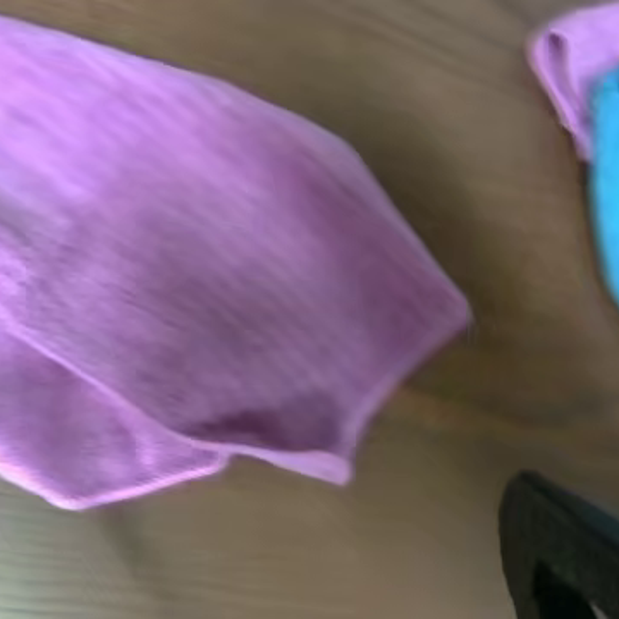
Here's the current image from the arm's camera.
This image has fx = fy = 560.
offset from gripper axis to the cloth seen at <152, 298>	left by 3.8cm; down by 2.4cm
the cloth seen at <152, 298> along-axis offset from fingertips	14.5cm
